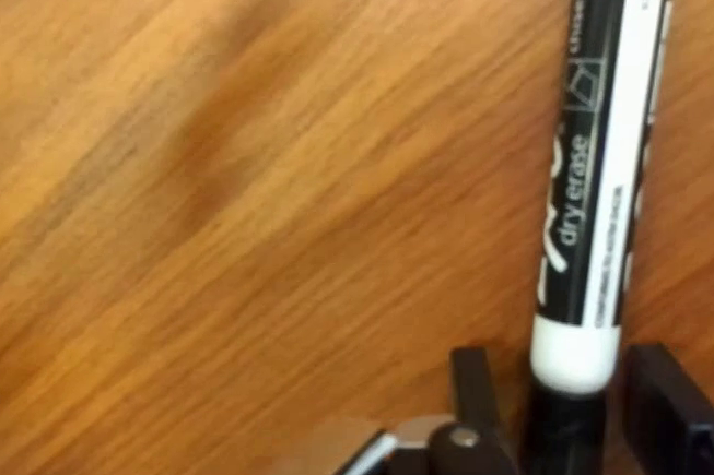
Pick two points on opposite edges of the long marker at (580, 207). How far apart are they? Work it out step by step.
True span ≈ 1.8 cm
Edge pixels: (547, 203), (637, 216)
Apparent span = √((637 - 547)² + (216 - 203)²) = 91 px
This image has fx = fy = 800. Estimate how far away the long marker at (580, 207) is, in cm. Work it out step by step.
Depth = focal length · true span / apparent span = 800 · 1.8 / 91 = 15.8 cm
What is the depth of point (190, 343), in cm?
18.5
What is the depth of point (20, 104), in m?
0.18
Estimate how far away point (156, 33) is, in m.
0.17
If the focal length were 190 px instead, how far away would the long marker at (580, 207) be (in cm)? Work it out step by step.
Depth = focal length · true span / apparent span = 190 · 1.8 / 91 = 3.8 cm
